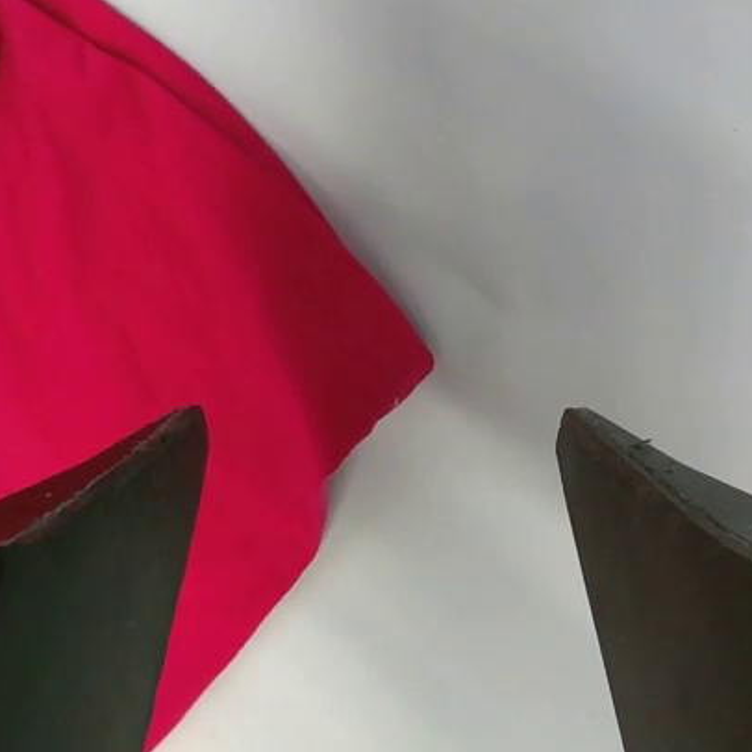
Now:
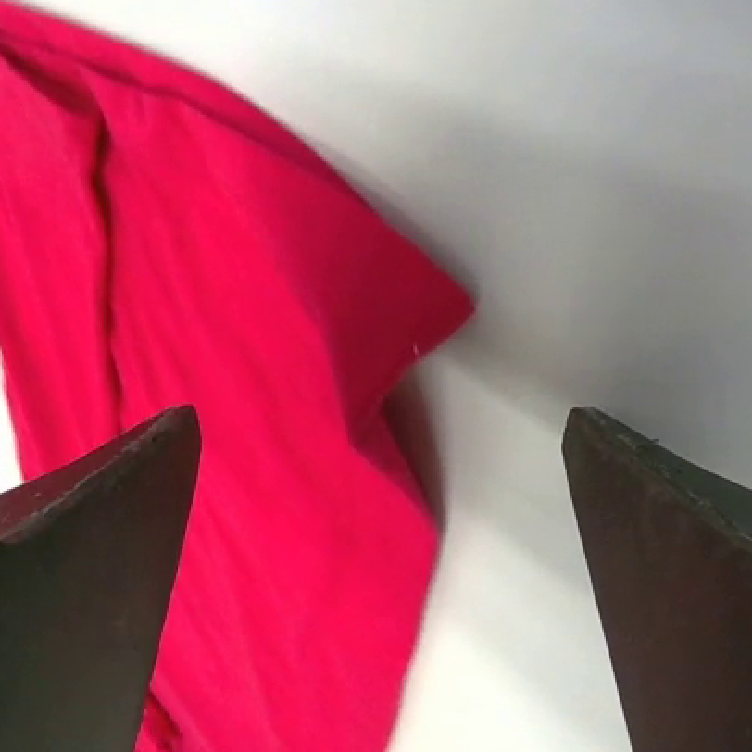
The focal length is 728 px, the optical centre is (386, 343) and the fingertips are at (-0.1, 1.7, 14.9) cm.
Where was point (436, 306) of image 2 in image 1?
[396, 357]
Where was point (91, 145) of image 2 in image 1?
out of view
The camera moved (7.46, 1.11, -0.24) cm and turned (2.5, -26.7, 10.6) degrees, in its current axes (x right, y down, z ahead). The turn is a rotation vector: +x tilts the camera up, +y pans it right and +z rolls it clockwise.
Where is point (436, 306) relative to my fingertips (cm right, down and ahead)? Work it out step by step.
Same point in image 1: (396, 357)
Lens distortion: small
Without the rotation = (396, 357) rotated by (-2.5, 26.7, -10.6) degrees = (769, 356)
Shift in x = 769 - 436 = 333 px
Pixels from centre = 769 - 386 = 383 px
Depth = (focal length * move right - pixels from centre * move ahead) / shift = (728 * 7.46 - 383 * (-0.24)) / 333 = (5430.88 - (-91.92)) / 333 = 5522.8 / 333 = 16.6 cm
Right of the camera = (x - centre x) * depth / focal length = (436 - 386) * 16.6 / 728 = 1.1 cm
Down from the camera = (y - centre y) * depth / focal length = (306 - 343) * 16.6 / 728 = -0.8 cm
From the fingertips = (right, down, depth) - fingertips = (1.1, -0.8, 16.6) - (-0.1, 1.7, 14.9) = (1.2, -2.5, 1.7) cm
Is that point where the fingertips would close? no
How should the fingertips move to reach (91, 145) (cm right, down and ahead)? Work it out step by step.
Same point in image 1: out of view, so can't triangulate
Estimated depth ~ 24.0 cm
Right of the camera = (x - centre x) * depth / focal length = (91 - 386) * 24.0 / 728 = -9.7 cm
Down from the camera = (y - centre y) * depth / focal length = (145 - 343) * 24.0 / 728 = -6.5 cm
From the fingertips = (right, down, depth) - fingertips = (-9.7, -6.5, 24.0) - (-0.1, 1.7, 14.9) = (-9.6, -8.2, 9.1) cm
Is that point where the fingertips would close? no
